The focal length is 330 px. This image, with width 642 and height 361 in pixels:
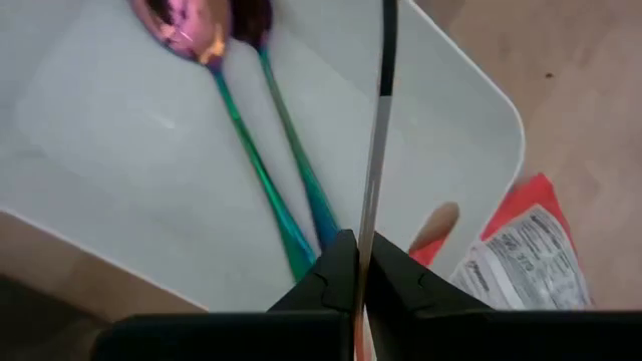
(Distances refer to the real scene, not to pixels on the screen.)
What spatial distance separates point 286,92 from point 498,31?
5.84 inches

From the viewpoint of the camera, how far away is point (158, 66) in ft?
0.515

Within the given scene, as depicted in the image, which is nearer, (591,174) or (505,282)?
(505,282)

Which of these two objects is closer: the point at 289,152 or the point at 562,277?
the point at 289,152

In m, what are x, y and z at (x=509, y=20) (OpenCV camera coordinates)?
(0.123, -0.108, 0.212)

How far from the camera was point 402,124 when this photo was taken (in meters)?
0.201

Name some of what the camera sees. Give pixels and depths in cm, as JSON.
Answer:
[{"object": "tray", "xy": [471, 119], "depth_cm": 21.4}]

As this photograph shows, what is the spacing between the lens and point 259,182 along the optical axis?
0.581 ft

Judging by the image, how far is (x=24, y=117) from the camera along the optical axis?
0.473ft

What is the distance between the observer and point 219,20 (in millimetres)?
149

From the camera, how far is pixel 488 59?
0.212 m

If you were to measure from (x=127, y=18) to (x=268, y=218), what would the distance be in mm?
118

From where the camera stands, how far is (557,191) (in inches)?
9.58

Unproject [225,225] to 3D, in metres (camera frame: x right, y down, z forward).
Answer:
(-0.053, 0.022, 0.176)

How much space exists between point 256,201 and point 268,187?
0.010 metres

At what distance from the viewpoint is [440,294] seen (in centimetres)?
6.3

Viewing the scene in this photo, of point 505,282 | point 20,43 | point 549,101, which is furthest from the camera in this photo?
point 549,101

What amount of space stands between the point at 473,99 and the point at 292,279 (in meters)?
0.163
